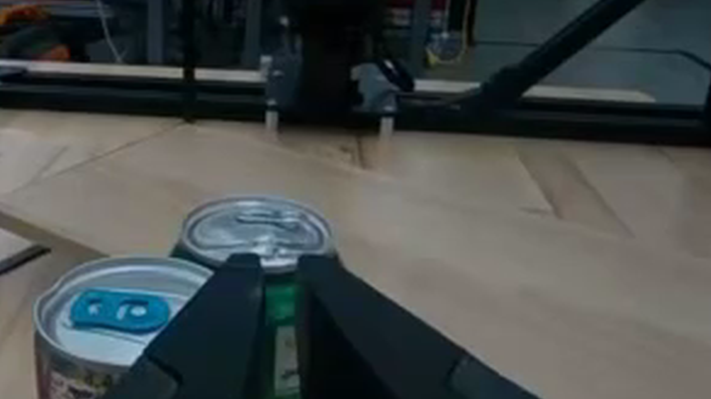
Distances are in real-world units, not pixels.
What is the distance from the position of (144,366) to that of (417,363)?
25mm

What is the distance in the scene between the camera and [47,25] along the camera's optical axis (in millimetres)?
2259

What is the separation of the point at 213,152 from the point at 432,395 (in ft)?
1.62

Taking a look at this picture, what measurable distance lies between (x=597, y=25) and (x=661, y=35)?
4.44 meters

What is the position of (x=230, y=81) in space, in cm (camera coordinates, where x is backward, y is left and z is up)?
(-83.0, 13.5, 12.6)

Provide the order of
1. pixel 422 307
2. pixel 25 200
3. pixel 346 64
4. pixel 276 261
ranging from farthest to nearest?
pixel 346 64
pixel 25 200
pixel 422 307
pixel 276 261

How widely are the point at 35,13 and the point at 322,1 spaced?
1.89 meters

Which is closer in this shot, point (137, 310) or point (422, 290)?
point (137, 310)

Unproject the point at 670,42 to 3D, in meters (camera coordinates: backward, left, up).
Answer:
(-4.725, -1.727, 0.886)

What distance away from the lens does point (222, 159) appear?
0.54 m

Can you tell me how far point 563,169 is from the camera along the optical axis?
70.6cm

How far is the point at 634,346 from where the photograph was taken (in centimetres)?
37.7

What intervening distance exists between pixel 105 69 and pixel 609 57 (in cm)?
394.2

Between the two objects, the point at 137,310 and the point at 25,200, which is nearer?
the point at 137,310

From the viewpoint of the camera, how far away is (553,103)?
810 millimetres

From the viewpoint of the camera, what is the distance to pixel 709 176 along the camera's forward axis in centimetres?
71.5

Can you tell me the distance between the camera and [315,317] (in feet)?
0.30

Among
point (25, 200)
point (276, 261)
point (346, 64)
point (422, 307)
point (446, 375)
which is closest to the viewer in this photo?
point (446, 375)

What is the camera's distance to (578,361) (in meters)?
0.36

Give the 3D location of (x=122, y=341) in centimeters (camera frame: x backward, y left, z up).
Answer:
(-18.9, 5.7, -3.5)

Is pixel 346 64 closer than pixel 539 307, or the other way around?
pixel 539 307

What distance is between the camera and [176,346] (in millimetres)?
75

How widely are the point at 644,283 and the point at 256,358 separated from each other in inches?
15.27
